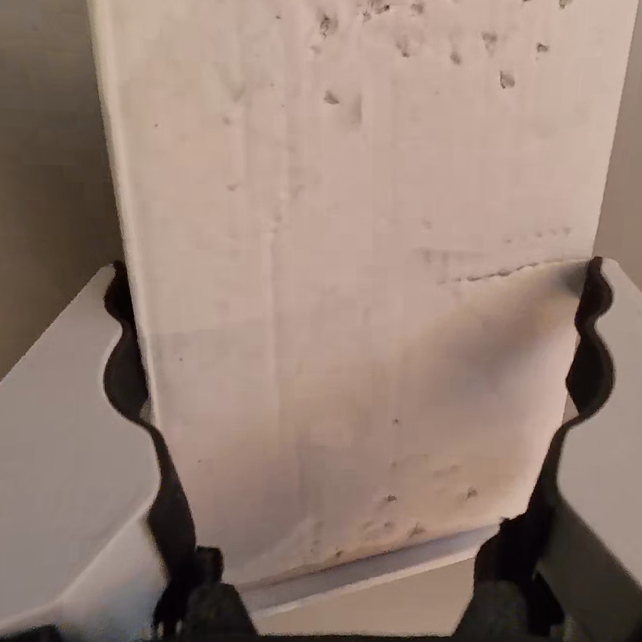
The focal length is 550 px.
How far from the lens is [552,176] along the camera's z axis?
113 mm

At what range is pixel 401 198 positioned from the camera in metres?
0.106

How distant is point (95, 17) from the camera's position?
0.083 metres

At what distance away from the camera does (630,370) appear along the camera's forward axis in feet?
0.292

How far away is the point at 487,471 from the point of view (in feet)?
0.451

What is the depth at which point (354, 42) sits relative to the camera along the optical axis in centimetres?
9.3

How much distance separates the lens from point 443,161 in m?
0.105

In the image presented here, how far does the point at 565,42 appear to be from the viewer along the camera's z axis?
103mm

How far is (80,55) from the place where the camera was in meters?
0.172
